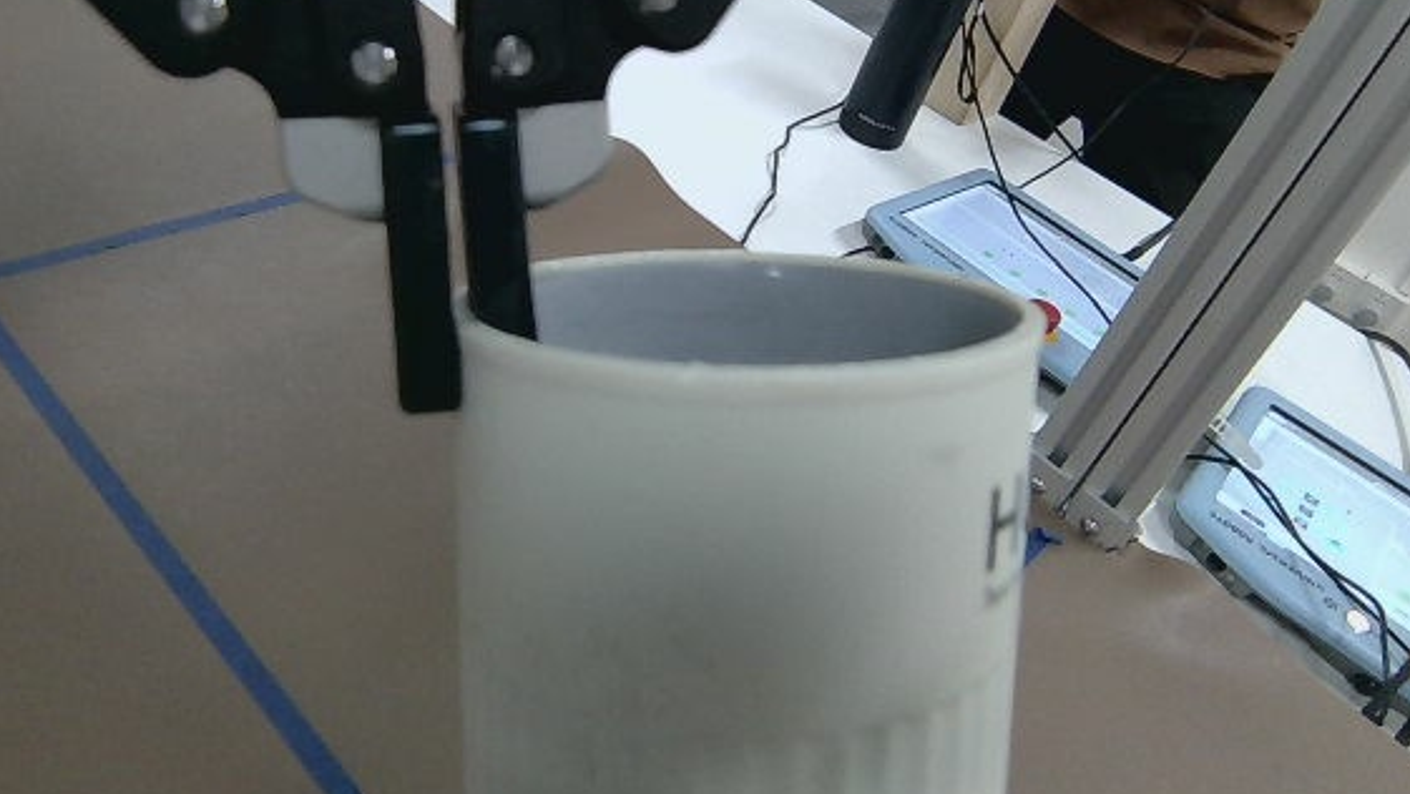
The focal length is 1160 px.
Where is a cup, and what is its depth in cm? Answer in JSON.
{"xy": [745, 478], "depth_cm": 13.7}
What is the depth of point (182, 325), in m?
0.537
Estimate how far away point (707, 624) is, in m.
0.140
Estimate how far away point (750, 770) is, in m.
0.143
